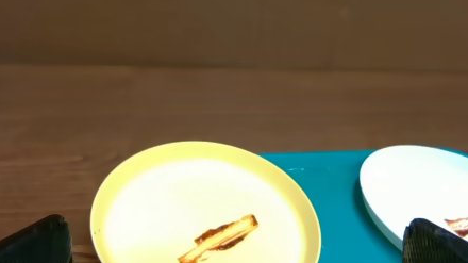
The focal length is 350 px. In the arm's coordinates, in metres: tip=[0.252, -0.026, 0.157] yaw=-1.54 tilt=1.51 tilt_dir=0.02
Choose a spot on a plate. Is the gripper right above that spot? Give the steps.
Plate: at (185, 188)
Where the gripper would land: below the image
Offset right in the image ≈ -0.033 m
Offset up in the image ≈ 0.181 m
Image right, in the arm's axes = (cos(yaw), sin(yaw)) = (cos(-1.54), sin(-1.54)) = (0.031, -1.000)
Image up, in the arm's axes = (-sin(yaw), cos(yaw)) = (1.000, 0.031)
Move = offset right × image right + offset up × image up = -0.033 × (0.031, -1.000) + 0.181 × (1.000, 0.031) = (0.180, 0.039) m
Goal = tip + move = (0.252, -0.026) + (0.180, 0.039) = (0.432, 0.013) m
Length of the move = √(0.180² + 0.039²) = 0.184 m
Lined up (within 0.02 m)? 0.184 ≥ 0.02, so no
